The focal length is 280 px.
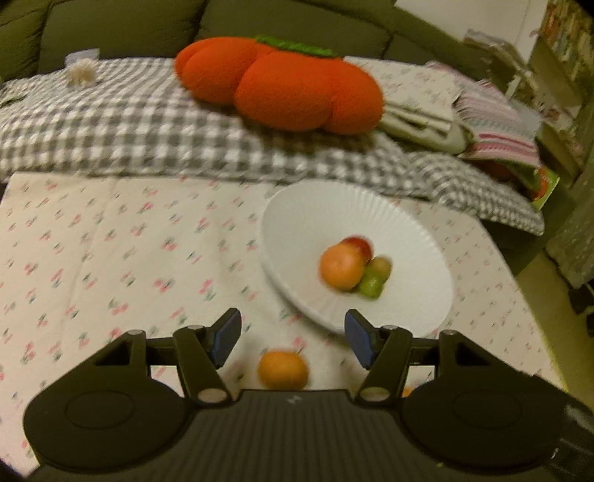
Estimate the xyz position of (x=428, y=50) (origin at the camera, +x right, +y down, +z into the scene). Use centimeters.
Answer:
(48.5, -71.9, 71.6)

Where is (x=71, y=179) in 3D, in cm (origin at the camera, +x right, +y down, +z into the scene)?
(-28.9, -9.2, 26.5)

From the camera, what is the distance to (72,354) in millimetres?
152

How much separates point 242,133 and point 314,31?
58.2cm

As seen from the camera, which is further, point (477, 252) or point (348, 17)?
point (348, 17)

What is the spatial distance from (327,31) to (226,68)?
570 mm

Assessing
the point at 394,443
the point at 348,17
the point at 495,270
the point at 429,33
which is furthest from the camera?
the point at 429,33

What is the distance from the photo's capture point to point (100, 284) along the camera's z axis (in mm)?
200

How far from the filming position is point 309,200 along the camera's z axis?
0.31 meters

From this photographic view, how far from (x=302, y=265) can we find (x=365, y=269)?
0.202 feet

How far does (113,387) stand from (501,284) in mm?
482

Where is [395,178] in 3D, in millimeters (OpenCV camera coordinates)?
(163, -115, 414)

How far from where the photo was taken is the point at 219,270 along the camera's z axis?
0.24 metres

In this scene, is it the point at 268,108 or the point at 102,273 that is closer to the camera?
the point at 102,273

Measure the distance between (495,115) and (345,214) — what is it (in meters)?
0.60

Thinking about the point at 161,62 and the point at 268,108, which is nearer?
the point at 268,108

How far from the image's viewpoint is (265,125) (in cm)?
36.3

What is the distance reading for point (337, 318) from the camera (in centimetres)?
20.6

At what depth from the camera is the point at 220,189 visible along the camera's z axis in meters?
0.33

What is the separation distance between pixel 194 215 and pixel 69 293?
6.07 inches

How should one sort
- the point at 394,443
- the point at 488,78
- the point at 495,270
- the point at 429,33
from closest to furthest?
the point at 394,443 < the point at 495,270 < the point at 429,33 < the point at 488,78

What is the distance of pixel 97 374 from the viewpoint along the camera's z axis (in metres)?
0.06

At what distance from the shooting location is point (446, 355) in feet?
0.24
